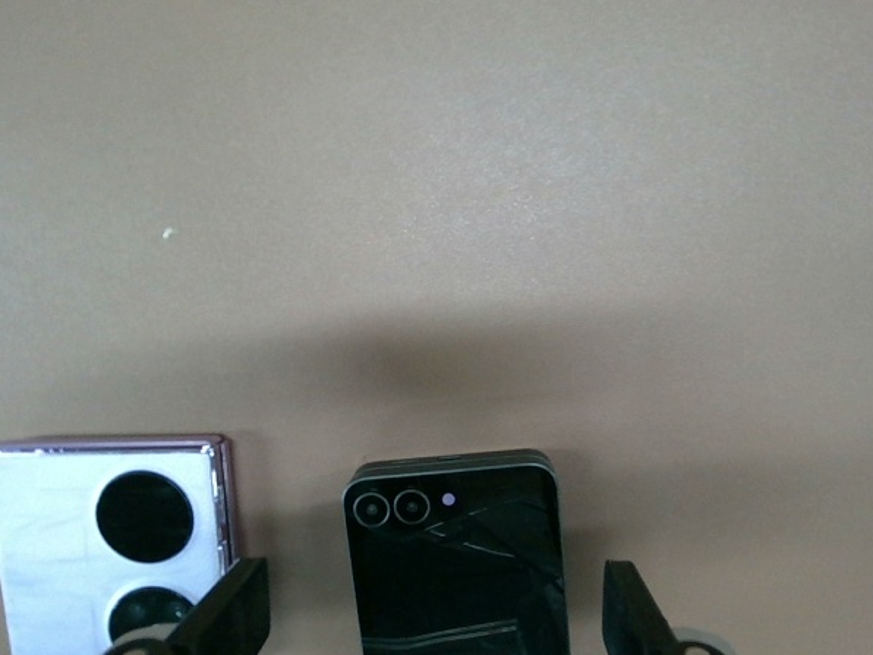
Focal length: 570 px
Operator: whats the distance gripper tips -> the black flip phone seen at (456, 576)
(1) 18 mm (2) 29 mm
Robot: 2
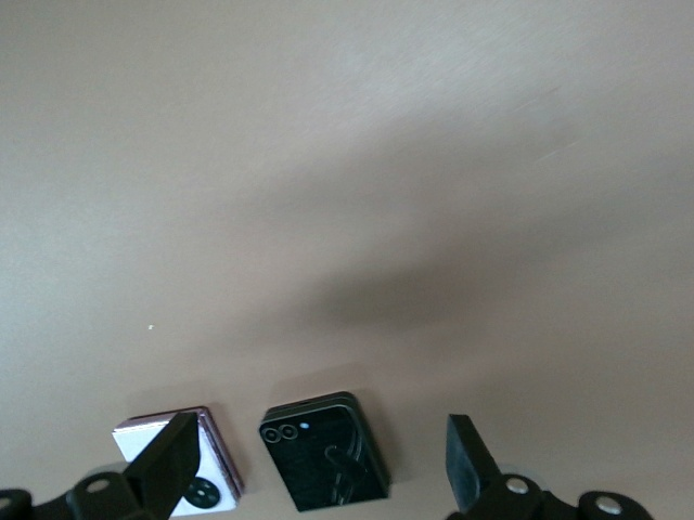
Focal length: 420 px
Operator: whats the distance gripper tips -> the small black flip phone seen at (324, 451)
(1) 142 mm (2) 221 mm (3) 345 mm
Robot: 1
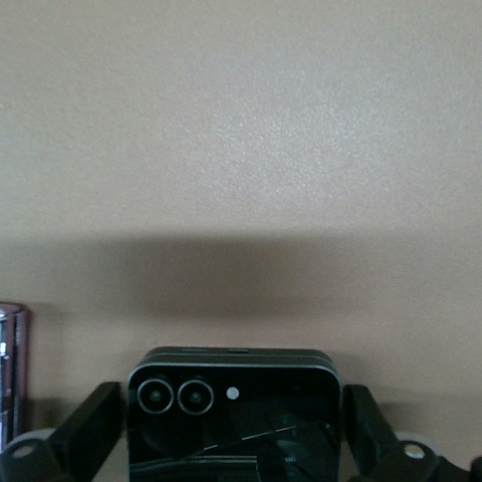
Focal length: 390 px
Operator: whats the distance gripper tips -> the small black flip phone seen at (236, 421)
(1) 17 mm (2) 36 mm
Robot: 2
